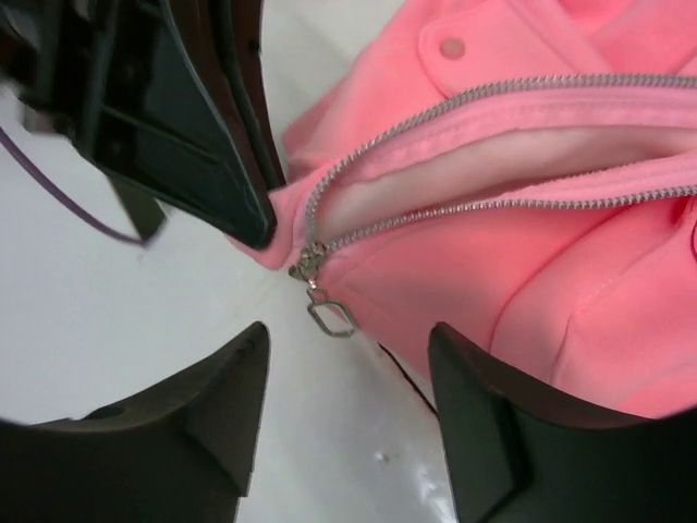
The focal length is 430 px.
Test item: indicate whether the slider located at (312, 260) is located left or right of the gripper.
a) left
b) right
Answer: a
Forward gap along the tool axis between gripper tips and the slider located at (312, 260)? I need it in cm. Roughly is fine.
Answer: 3 centimetres.
